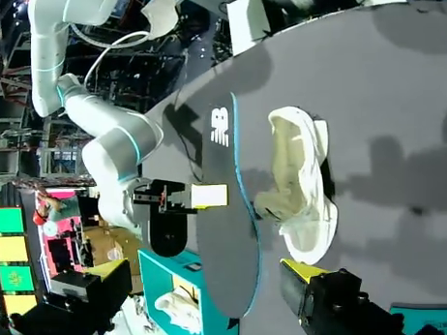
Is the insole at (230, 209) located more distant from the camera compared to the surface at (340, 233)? nope
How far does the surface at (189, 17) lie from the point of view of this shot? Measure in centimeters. 209.6 centimeters
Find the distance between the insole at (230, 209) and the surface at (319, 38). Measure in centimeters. 43.5 centimeters
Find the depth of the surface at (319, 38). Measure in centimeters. 36.4 centimeters
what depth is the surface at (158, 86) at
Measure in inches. 94.9 inches
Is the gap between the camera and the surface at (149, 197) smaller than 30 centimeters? yep
